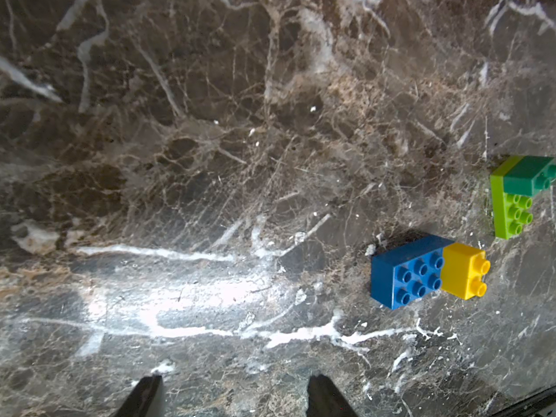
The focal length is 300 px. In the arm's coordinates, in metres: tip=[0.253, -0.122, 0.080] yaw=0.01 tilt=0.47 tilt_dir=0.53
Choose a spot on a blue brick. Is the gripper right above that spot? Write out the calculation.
Blue brick: at (407, 273)
Spot straight below the gripper: (180, 291)
Offset right in the picture ~ 0.153 m
Offset up in the picture ~ -0.009 m (as if seen from straight overhead; perspective puts the point's pixel above the landing spot)
Picture right, in the arm's axes = (cos(yaw), sin(yaw)) = (cos(0.01), sin(0.01)) = (1.000, 0.010)
Picture up, in the arm's axes = (-sin(yaw), cos(yaw)) = (-0.010, 1.000)
Move = offset right * picture right + offset up * picture up = 0.153 * (1.000, 0.010) + (-0.009) * (-0.010, 1.000) = (0.153, -0.007) m
Goal = tip + move = (0.253, -0.122) + (0.153, -0.007) = (0.406, -0.129) m
Distance to move = sqrt(0.153**2 + (-0.007)**2) = 0.153 m
Lined up (within 0.02 m)? 0.153 >= 0.02, so no
